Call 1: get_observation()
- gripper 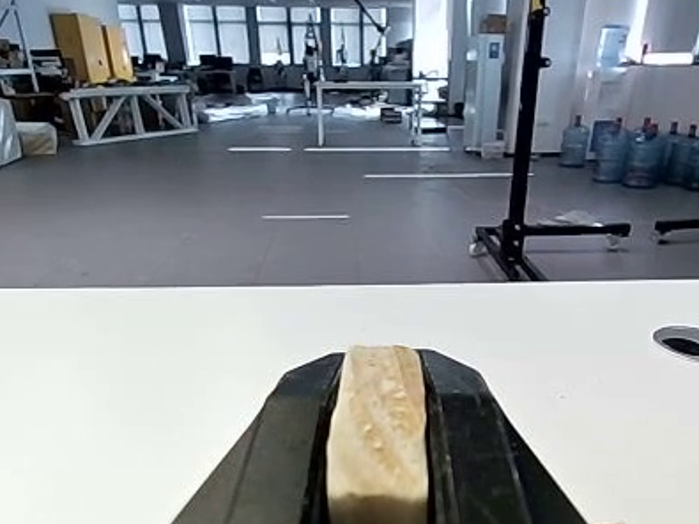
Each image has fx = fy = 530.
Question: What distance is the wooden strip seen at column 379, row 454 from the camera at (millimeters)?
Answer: 65

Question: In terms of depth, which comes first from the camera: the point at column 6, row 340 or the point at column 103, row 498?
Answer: point at column 103, row 498

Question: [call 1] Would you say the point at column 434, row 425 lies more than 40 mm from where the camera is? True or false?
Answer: true

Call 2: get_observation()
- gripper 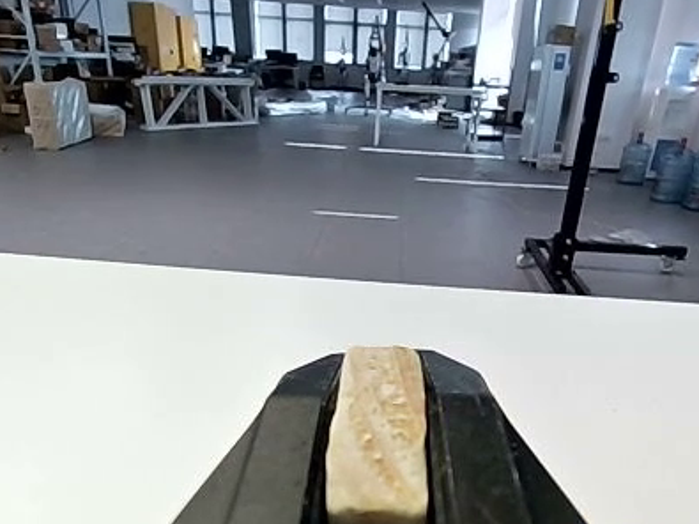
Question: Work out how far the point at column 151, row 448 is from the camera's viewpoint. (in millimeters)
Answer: 291

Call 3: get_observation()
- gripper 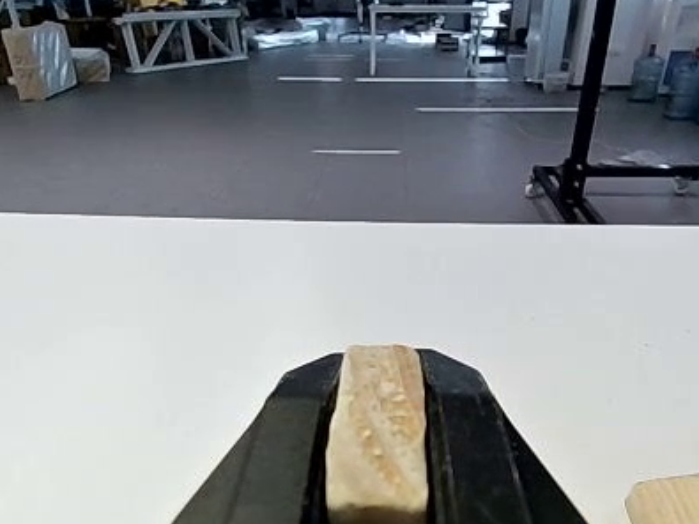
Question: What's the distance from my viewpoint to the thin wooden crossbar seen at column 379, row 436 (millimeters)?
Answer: 67

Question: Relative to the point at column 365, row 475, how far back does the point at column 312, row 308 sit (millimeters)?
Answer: 267

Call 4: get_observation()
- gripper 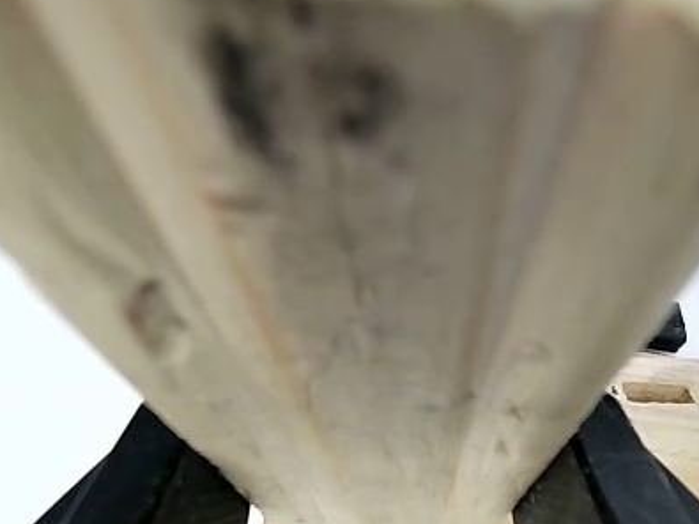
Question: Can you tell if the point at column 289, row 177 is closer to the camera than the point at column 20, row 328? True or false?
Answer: true

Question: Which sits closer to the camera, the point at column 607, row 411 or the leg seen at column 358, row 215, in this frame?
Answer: leg seen at column 358, row 215

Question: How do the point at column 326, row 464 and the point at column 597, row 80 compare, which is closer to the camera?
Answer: point at column 597, row 80

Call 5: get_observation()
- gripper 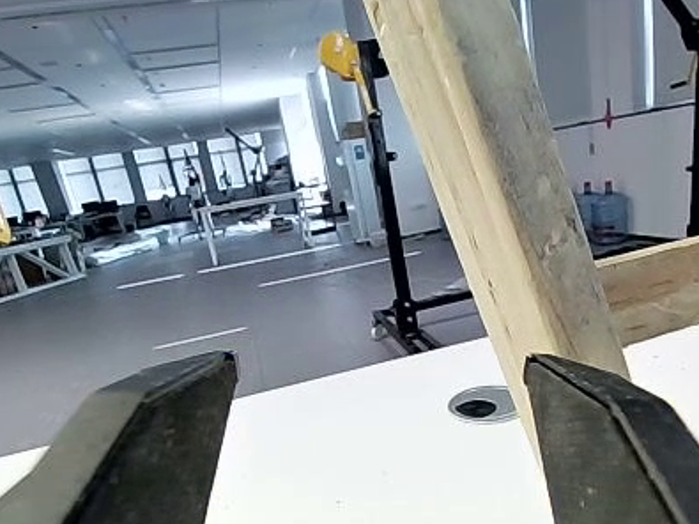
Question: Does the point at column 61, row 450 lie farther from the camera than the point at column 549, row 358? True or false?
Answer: false

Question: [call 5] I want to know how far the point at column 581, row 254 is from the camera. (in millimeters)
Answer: 123

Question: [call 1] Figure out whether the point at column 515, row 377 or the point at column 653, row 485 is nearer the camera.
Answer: point at column 653, row 485

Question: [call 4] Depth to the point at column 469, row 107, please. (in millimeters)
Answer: 38

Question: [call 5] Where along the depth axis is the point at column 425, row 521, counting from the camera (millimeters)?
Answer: 262

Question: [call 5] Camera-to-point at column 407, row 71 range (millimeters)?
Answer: 135

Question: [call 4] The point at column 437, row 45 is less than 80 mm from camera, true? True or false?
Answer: true

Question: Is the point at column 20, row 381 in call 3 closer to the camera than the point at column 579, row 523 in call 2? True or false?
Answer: false

